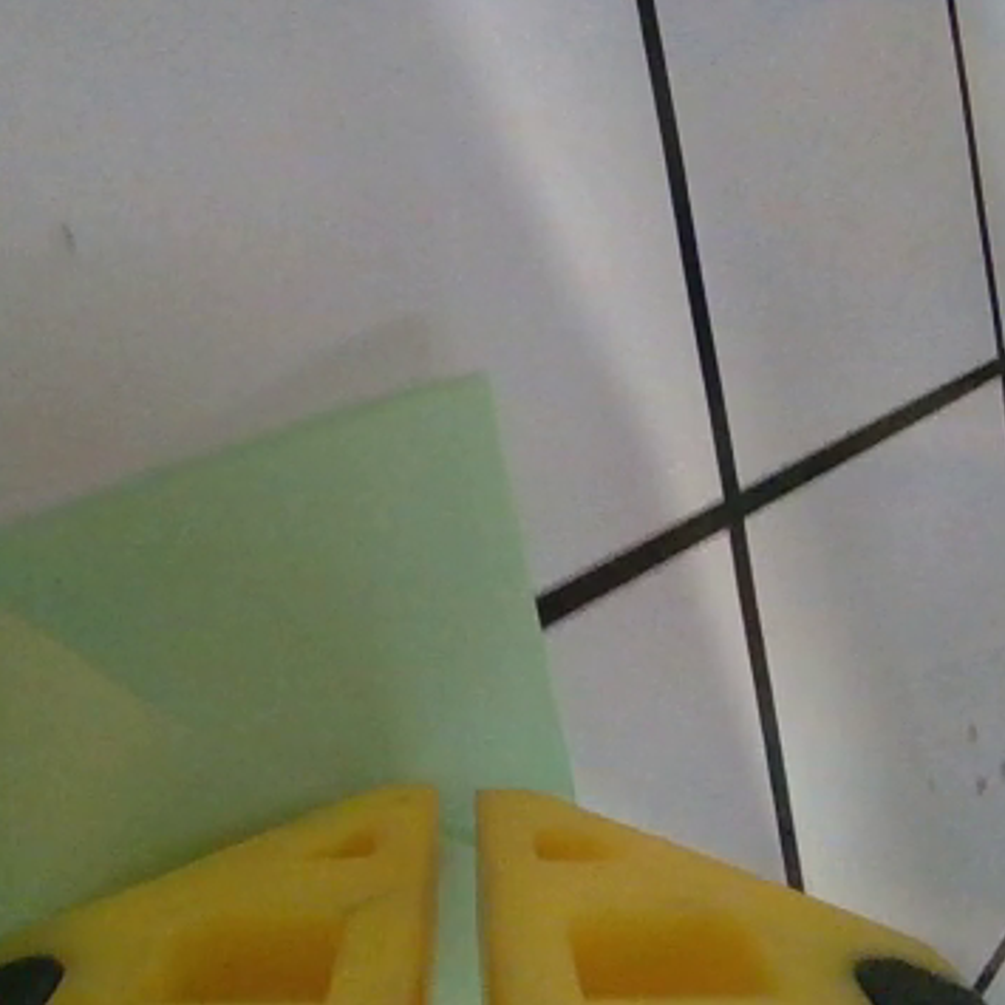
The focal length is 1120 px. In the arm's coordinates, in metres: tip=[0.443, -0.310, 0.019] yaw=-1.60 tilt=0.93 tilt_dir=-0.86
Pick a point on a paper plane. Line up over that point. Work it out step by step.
Paper plane: pixel (242, 598)
Where the gripper would land: (378, 824)
Error right in the image ≈ -0.017 m
Error up in the image ≈ 0.021 m
Image right, in the arm's axes = (cos(yaw), sin(yaw)) = (cos(-1.60), sin(-1.60)) = (-0.029, -1.000)
Image up, in the arm's axes = (-sin(yaw), cos(yaw)) = (1.000, -0.029)
Move = error right × image right + error up × image up = -0.017 × (-0.029, -1.000) + 0.021 × (1.000, -0.029) = (0.021, 0.016) m
New position = tip + move = (0.443, -0.310) + (0.021, 0.016) = (0.464, -0.294) m
Length of the move = √(0.021² + 0.016²) = 0.026 m
Lined up before moving (within 0.02 m)? 0.026 ≥ 0.02, so no
